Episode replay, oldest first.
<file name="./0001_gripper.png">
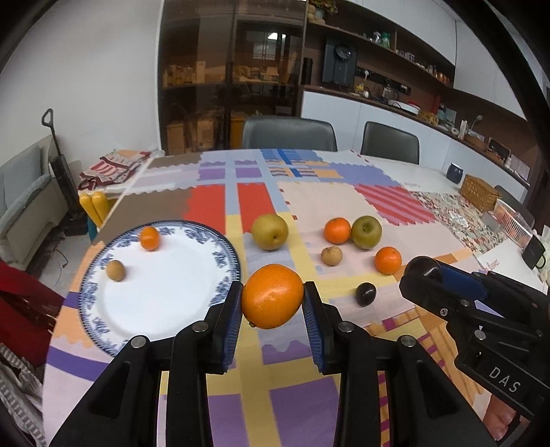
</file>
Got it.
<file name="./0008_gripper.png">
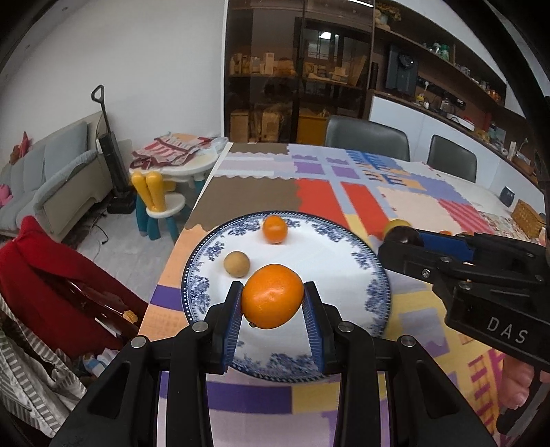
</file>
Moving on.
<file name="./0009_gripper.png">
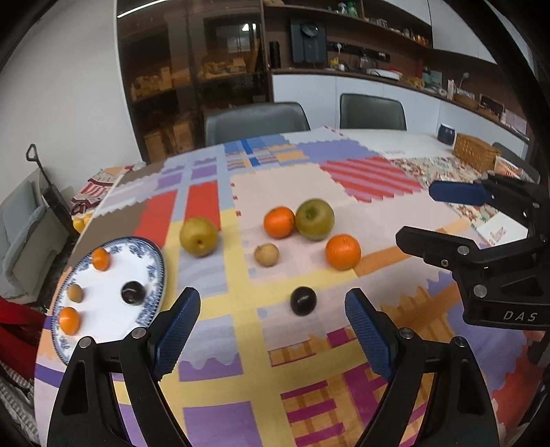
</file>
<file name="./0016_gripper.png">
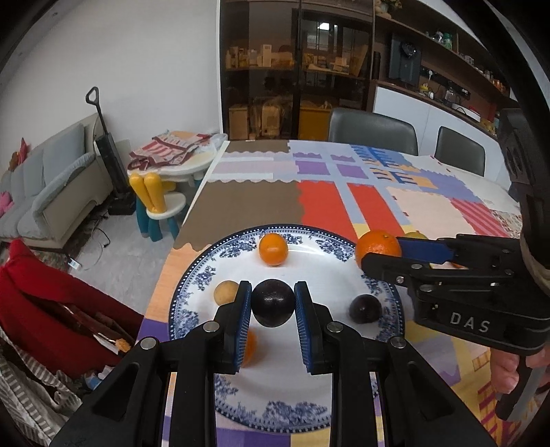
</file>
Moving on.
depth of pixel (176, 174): 100.2 cm
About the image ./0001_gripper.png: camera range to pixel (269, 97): 120.8 cm
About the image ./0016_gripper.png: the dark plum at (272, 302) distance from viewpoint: 11.0 cm
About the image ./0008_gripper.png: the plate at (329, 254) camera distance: 25.0 cm
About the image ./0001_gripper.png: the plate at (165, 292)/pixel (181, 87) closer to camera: the plate at (165, 292)
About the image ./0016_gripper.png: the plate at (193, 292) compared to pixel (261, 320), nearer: pixel (261, 320)
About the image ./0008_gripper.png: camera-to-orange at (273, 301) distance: 9.9 cm
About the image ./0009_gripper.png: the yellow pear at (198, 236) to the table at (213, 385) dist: 16.1 cm
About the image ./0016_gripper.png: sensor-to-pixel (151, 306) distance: 17.9 cm
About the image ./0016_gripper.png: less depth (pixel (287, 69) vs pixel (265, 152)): pixel (265, 152)
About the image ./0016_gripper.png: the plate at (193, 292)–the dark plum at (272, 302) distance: 11.2 cm
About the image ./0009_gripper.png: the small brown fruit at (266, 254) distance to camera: 22.9 cm
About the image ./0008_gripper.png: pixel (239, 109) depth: 115.9 cm
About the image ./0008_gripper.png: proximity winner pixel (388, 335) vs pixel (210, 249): pixel (388, 335)
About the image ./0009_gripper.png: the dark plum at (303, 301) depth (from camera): 18.2 cm
